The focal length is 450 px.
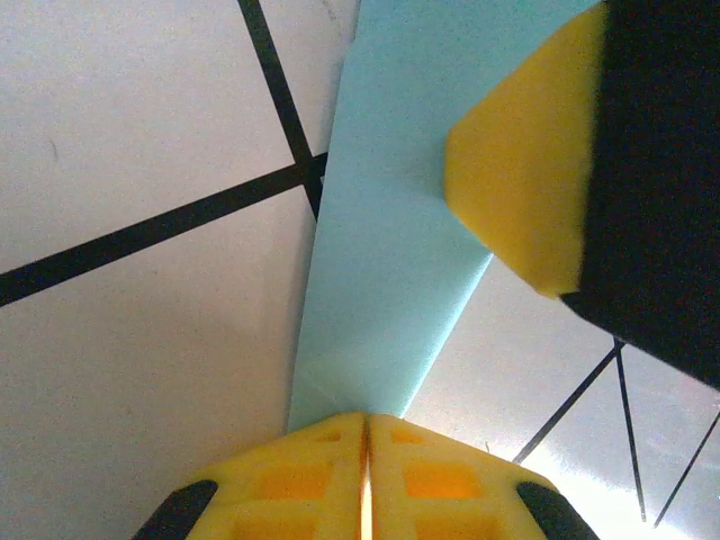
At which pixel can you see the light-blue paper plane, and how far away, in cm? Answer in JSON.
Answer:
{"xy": [383, 281], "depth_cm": 8.8}

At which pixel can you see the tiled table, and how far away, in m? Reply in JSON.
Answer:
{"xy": [135, 370], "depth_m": 0.069}

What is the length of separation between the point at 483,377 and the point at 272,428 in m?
0.061

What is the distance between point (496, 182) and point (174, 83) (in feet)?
0.171

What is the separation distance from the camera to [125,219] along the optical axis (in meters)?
0.067

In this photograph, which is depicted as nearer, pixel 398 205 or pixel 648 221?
pixel 648 221

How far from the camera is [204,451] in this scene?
0.252 ft

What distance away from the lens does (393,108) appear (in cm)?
8.6

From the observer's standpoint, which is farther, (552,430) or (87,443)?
(552,430)

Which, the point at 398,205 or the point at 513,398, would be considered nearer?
the point at 398,205

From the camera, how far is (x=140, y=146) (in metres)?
0.067

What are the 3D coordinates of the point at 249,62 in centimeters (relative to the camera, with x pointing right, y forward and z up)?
(-1.9, 7.6, 3.6)

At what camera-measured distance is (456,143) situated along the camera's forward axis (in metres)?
0.080

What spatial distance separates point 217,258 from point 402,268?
0.115ft

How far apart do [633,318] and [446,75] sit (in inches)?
2.33

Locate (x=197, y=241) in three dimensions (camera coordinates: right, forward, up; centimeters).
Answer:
(-2.7, 7.3, 0.5)

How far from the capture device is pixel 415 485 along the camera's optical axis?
0.235 feet

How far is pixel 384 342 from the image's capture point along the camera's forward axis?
3.54 inches

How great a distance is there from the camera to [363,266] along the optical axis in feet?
0.284
